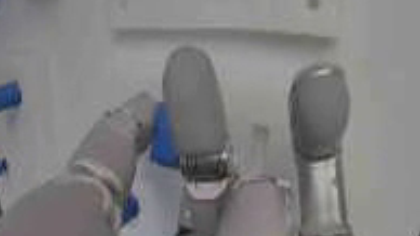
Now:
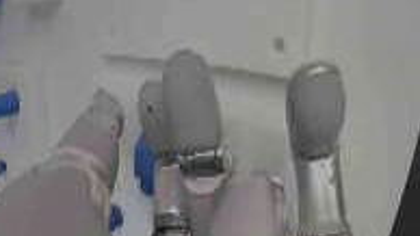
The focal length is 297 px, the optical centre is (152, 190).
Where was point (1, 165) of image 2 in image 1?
[2, 164]
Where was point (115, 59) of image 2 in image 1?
[127, 35]
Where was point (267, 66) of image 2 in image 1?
[303, 24]
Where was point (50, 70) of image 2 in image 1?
[54, 55]
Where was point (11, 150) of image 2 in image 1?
[13, 147]
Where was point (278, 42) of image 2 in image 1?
out of view
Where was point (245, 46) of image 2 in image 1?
[275, 7]
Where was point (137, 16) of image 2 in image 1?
out of view
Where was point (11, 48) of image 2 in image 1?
[10, 38]
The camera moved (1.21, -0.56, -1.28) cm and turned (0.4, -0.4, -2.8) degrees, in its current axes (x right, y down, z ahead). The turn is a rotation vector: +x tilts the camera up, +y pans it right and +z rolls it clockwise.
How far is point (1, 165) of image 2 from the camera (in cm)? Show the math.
In image 1: (2, 164)
Lens distortion: too large to triangulate
Depth ~ 27.1 cm
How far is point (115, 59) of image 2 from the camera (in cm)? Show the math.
In image 1: (127, 35)
Lens distortion: too large to triangulate
Depth ~ 16.4 cm
